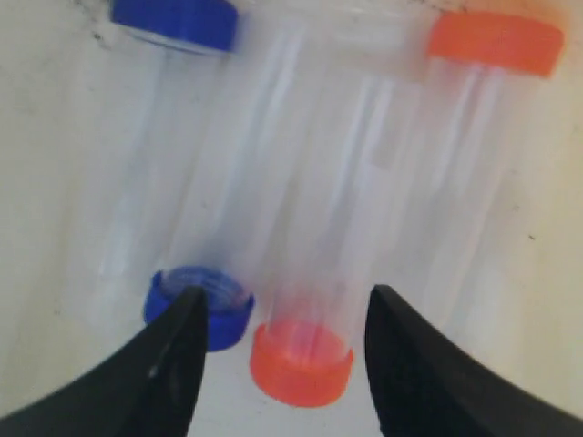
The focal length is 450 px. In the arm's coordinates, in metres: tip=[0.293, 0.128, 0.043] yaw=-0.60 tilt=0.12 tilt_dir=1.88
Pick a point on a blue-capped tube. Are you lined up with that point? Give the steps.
Blue-capped tube: at (217, 314)
Spot straight below the gripper: (299, 250)
Gap right in the picture ≈ -0.024 m
Gap up in the picture ≈ -0.011 m
Picture right, in the arm's axes = (cos(yaw), sin(yaw)) = (cos(-0.60), sin(-0.60)) = (0.825, -0.565)
Picture up, in the arm's axes = (-sin(yaw), cos(yaw)) = (0.565, 0.825)
Move = gap right × picture right + gap up × picture up = -0.024 × (0.825, -0.565) + (-0.011) × (0.565, 0.825) = (-0.026, 0.004) m
Target = tip + move = (0.293, 0.128) + (-0.026, 0.004) = (0.267, 0.132) m
Length of the move = √((-0.026)² + 0.004²) = 0.026 m
Lined up (within 0.02 m)? 0.026 ≥ 0.02, so no
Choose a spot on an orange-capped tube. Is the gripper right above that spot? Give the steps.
Orange-capped tube: at (300, 363)
Spot straight below the gripper: (299, 250)
Gap right in the picture ≈ 0.003 m
Gap up in the picture ≈ -0.028 m
Picture right, in the arm's axes = (cos(yaw), sin(yaw)) = (cos(-0.60), sin(-0.60)) = (0.825, -0.565)
Picture up, in the arm's axes = (-sin(yaw), cos(yaw)) = (0.565, 0.825)
Move = gap right × picture right + gap up × picture up = 0.003 × (0.825, -0.565) + (-0.028) × (0.565, 0.825) = (-0.013, -0.025) m
Target = tip + move = (0.293, 0.128) + (-0.013, -0.025) = (0.280, 0.103) m
Length of the move = √((-0.013)² + (-0.025)²) = 0.028 m
Lined up (within 0.02 m)? 0.028 ≥ 0.02, so no
